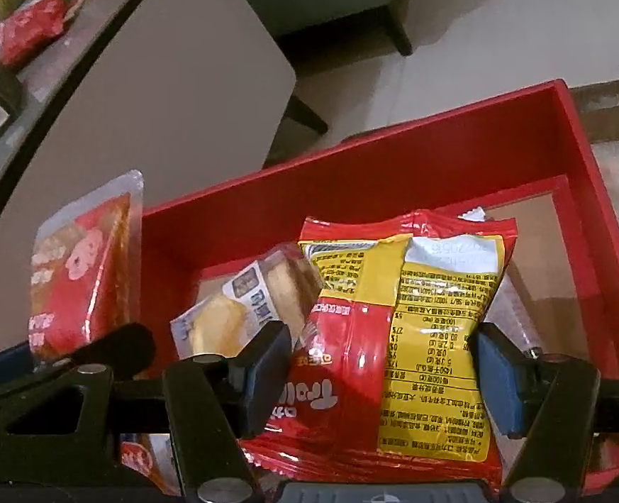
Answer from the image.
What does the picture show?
A robot gripper is around a red and yellow snack bag over an open red box holding other packaged snacks.

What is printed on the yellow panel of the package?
Text

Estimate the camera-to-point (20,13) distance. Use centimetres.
around 57.5 centimeters

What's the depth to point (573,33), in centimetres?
around 69.7 centimeters

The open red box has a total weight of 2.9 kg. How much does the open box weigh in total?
It weighs 2.9 kg.

